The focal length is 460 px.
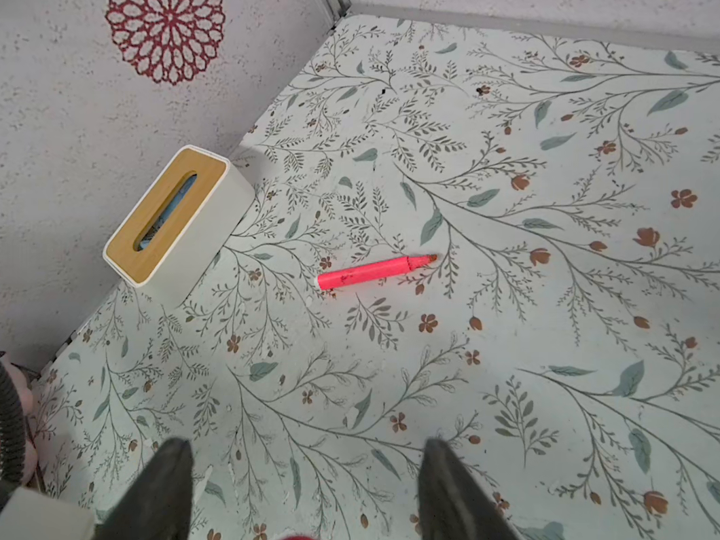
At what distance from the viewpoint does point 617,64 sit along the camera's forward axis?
1.478ft

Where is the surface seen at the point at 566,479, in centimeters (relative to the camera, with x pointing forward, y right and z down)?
(33.2, 12.9, 12.2)

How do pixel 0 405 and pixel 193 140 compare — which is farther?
pixel 193 140

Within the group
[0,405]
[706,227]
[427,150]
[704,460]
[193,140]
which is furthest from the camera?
[193,140]

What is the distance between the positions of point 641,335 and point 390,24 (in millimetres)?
487

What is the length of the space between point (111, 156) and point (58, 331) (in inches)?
10.42

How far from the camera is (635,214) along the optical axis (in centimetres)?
38.5

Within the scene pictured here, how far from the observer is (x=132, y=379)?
518 mm

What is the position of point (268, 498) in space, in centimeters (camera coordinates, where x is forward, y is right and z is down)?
(39.9, -7.9, 17.5)

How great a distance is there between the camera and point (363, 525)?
1.194 ft

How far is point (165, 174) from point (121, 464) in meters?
0.324

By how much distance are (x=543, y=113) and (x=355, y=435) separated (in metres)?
0.333

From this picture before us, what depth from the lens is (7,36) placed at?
451 millimetres

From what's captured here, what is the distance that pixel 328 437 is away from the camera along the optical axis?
40.2cm

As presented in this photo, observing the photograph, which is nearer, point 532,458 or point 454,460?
point 454,460

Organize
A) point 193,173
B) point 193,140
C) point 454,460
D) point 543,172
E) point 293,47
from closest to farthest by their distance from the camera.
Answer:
point 454,460 → point 543,172 → point 193,173 → point 193,140 → point 293,47

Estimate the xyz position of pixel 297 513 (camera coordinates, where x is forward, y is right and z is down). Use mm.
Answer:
(384, -53, 177)

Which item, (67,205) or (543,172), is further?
(67,205)

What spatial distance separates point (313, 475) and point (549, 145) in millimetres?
345

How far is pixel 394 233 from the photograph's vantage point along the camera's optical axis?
0.467 meters

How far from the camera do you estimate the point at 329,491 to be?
38.3cm

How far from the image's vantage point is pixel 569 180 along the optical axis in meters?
0.418

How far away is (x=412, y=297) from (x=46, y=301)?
0.538 m
